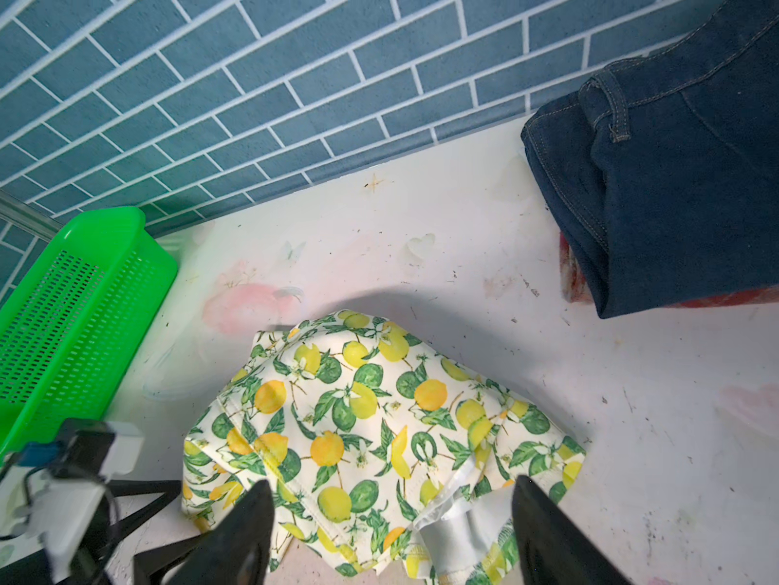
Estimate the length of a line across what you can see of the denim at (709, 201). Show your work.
Actual span ≈ 19.4 cm
Edges: (678, 43), (727, 293)
Span in the image = √((727 − 678)² + (293 − 43)²) = 255 px
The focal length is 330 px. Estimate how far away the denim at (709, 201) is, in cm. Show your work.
Depth = focal length × actual span ÷ span in the image = 330 × 19.4 ÷ 255 = 25.1 cm
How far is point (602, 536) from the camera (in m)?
0.225
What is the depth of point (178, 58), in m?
0.400
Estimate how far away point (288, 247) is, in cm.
47.9
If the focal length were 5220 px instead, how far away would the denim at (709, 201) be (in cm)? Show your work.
Depth = focal length × actual span ÷ span in the image = 5220 × 19.4 ÷ 255 = 397.1 cm
